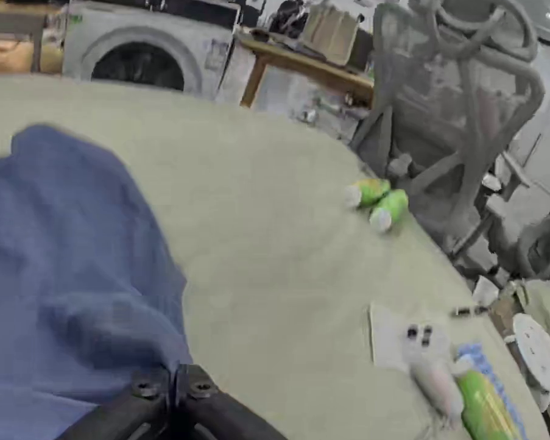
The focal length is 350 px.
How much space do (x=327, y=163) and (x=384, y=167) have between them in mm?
268

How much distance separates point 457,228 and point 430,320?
25.97 inches

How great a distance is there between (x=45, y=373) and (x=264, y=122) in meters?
0.819

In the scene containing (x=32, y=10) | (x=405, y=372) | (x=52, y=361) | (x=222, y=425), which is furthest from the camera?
(x=32, y=10)

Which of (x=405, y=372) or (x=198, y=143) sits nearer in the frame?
(x=405, y=372)

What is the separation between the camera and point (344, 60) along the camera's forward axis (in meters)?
1.272

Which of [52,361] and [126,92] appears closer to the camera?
[52,361]

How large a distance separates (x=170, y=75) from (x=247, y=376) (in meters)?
1.165

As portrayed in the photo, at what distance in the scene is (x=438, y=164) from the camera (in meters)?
0.909

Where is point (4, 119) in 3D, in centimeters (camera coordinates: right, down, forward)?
(-45.5, -18.2, 45.1)

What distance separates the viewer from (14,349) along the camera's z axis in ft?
0.643

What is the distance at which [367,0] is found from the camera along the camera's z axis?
6.236 m

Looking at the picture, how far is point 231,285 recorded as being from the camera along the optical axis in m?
0.361

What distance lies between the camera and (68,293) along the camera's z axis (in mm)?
251

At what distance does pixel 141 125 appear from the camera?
61.1cm

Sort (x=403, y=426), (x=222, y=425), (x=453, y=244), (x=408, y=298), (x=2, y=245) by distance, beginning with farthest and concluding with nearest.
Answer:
1. (x=453, y=244)
2. (x=408, y=298)
3. (x=403, y=426)
4. (x=2, y=245)
5. (x=222, y=425)

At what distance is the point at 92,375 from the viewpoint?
0.204m

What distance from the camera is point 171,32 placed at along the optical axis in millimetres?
1032

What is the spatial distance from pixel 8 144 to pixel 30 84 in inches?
13.91

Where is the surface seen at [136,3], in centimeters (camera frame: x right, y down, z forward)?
(-41.1, -72.7, 93.6)

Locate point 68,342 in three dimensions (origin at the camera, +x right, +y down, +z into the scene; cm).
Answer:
(-15.1, 9.6, 21.9)

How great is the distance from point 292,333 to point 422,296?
26.3 centimetres

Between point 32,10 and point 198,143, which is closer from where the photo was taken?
point 198,143
